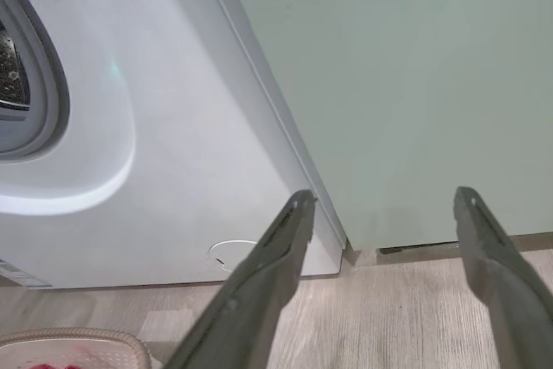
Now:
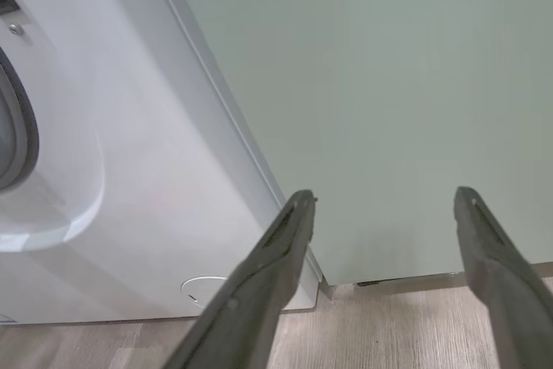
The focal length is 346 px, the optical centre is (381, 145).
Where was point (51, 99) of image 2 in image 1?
[81, 57]
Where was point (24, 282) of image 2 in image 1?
[60, 246]
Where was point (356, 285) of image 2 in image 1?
[379, 252]
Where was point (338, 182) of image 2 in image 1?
[365, 141]
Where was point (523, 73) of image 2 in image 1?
out of view
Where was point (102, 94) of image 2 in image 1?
[132, 47]
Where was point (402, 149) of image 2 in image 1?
[432, 106]
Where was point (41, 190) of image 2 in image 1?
[71, 155]
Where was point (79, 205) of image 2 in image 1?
[111, 168]
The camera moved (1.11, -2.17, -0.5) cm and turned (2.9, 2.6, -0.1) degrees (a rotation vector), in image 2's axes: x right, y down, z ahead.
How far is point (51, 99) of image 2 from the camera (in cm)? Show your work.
Same point in image 1: (81, 57)
Lens distortion: too large to triangulate
Estimated depth: about 27.4 cm
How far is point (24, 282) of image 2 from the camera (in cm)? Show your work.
Same point in image 1: (60, 246)
Lens distortion: too large to triangulate
Estimated depth: about 44.5 cm
